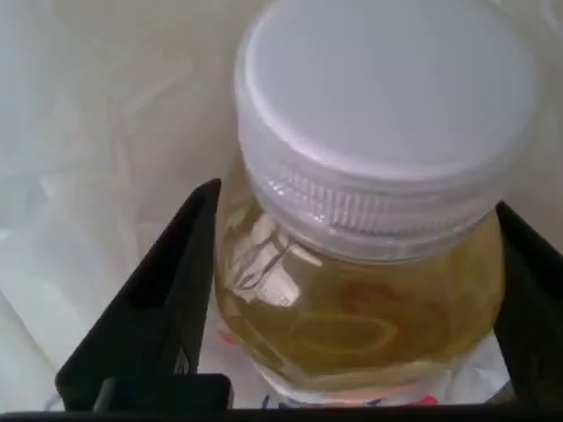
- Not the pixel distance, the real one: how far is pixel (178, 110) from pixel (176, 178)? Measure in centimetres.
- 4 centimetres
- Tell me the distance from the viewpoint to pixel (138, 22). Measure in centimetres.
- 22 centimetres
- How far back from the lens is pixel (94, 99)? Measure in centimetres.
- 21 centimetres
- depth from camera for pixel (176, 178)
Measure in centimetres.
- 24 centimetres
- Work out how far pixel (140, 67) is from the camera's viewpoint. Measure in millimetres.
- 227 millimetres
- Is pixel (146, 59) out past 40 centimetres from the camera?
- no
